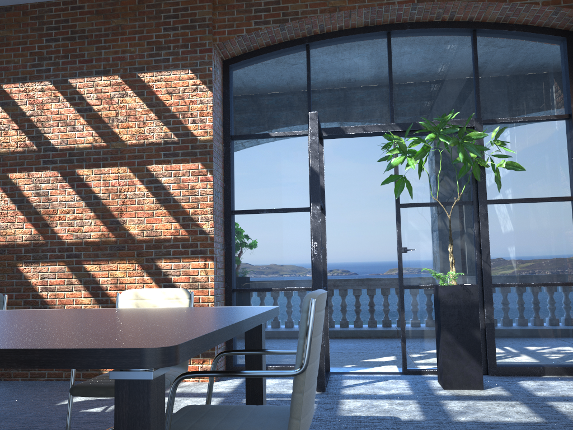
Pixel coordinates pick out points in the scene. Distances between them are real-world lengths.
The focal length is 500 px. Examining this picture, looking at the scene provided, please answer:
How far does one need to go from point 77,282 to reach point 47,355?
4.07 m

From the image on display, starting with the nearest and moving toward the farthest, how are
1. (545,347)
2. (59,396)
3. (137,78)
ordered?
(59,396)
(545,347)
(137,78)

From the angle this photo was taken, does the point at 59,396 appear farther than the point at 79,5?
No

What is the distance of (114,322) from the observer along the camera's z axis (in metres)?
2.02

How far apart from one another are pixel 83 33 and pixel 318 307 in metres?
4.72

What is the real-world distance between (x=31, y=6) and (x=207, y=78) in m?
2.18

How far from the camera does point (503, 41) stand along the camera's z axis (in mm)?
5099

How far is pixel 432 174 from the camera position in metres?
5.09

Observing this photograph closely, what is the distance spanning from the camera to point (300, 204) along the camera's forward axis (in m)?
5.25

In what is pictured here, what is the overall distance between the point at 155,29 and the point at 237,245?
2390 mm

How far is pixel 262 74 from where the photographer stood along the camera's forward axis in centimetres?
543

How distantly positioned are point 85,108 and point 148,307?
9.82 feet

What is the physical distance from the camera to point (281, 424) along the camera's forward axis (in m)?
1.94

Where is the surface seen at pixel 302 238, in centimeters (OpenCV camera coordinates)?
(17, 4, 522)

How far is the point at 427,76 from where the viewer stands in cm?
518

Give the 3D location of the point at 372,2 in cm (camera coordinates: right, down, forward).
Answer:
(84, -228, 487)

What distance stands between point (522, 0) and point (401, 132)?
161cm

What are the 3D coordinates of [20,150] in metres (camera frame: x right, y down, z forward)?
(-2.80, -0.89, 5.23)

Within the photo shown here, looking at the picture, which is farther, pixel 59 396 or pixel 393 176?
pixel 393 176

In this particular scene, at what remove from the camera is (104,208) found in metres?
5.05

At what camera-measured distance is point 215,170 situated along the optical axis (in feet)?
16.4

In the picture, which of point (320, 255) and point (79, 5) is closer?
point (320, 255)

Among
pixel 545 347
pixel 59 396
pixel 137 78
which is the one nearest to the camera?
pixel 59 396
